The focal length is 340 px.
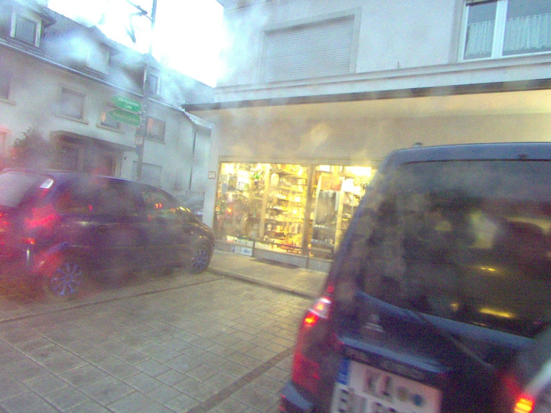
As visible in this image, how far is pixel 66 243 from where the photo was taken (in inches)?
165

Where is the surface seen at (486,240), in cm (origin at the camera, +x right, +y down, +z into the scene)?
(101, 16, 161)

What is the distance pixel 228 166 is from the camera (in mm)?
10073

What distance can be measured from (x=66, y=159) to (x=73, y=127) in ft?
5.35

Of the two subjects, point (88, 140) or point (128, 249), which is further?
point (88, 140)

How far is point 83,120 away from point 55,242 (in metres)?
15.9

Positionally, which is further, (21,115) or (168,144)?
(168,144)

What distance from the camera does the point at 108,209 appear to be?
16.5ft

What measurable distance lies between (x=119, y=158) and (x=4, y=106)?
5424 mm

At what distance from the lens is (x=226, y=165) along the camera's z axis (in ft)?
32.8

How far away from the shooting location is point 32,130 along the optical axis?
1575cm

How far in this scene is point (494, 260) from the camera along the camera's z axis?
159cm

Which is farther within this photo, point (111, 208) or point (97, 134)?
point (97, 134)

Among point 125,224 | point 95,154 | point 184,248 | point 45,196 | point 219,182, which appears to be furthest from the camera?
point 95,154

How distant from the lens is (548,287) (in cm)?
162

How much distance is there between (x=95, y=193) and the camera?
4627 mm

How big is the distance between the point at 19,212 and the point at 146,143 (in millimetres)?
4127

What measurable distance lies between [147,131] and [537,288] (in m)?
7.75

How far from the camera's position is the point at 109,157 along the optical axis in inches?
749

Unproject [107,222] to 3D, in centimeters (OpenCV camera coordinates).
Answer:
(-230, 21, 468)

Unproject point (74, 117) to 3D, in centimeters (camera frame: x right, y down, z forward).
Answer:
(-1013, -431, 1736)

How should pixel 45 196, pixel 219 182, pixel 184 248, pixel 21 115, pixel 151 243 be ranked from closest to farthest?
pixel 45 196
pixel 151 243
pixel 184 248
pixel 219 182
pixel 21 115

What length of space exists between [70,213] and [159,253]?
1.59 metres
